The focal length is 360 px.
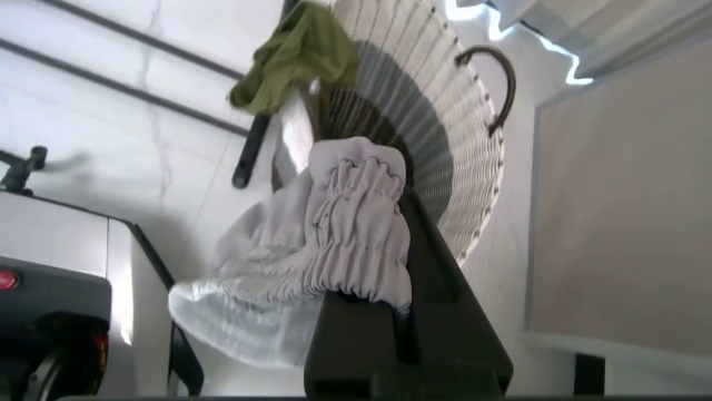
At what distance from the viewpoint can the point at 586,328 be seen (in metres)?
0.910

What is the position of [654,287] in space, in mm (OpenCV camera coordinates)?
(681, 193, 806)

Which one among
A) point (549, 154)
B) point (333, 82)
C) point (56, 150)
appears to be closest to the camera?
point (333, 82)

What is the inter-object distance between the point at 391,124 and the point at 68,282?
0.690m

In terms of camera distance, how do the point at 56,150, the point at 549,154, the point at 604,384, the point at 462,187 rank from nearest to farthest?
1. the point at 462,187
2. the point at 56,150
3. the point at 604,384
4. the point at 549,154

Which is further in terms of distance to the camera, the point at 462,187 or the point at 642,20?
the point at 642,20

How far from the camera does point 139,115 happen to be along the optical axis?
845mm

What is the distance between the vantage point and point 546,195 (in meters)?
1.133

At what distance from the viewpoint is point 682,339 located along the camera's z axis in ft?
2.427

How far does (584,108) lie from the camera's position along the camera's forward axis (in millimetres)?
1110

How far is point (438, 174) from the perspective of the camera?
743mm

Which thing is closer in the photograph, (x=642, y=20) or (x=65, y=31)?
(x=65, y=31)

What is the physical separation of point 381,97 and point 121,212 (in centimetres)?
63.6

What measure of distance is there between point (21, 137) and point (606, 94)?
1.495 m

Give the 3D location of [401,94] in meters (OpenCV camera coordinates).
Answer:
(0.105, -0.236, 0.789)

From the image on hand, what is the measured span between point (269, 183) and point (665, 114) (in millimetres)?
1003

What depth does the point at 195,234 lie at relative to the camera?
0.834m

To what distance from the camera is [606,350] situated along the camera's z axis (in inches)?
33.70

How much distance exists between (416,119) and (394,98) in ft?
0.253

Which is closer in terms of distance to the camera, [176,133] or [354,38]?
[354,38]

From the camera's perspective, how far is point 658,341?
772 mm

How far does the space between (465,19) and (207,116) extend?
945 mm

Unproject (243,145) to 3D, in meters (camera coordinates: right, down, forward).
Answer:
(-0.278, -0.143, 0.913)
